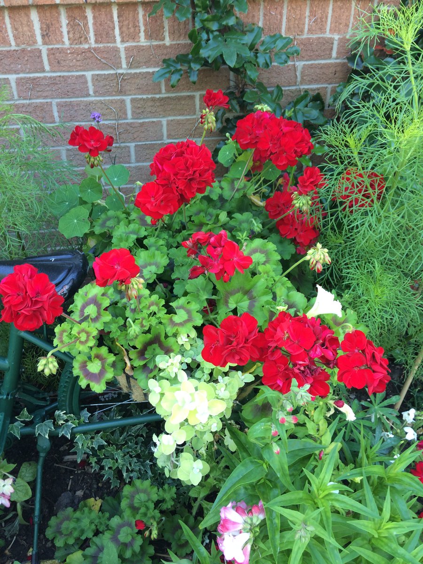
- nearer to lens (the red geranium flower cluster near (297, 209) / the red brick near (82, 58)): The red geranium flower cluster
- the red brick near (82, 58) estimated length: 0.19 m
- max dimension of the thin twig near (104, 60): 0.21 m
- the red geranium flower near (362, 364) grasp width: 0.09 m
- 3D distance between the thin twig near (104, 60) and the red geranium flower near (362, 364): 1.10 m
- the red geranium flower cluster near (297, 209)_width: 0.12 m
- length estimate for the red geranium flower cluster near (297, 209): 0.20 m
